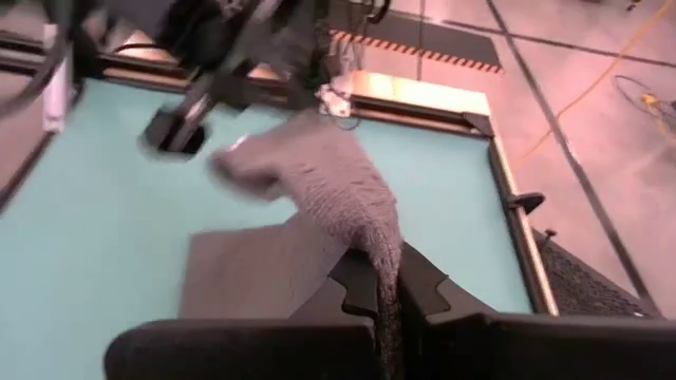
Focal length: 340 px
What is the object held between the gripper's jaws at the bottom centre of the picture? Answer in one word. Cloth
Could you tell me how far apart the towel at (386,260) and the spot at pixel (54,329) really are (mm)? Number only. 485
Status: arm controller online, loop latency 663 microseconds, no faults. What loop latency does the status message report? The reported loop latency is 663 microseconds.
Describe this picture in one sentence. A black gripper holds a greyish-brown cloth over a pale blue-green surface with a raised frame, while other dark robotic equipment is blurred at the top left.
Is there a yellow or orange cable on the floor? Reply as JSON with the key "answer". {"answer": "yes"}
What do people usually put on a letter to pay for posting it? A postage stamp
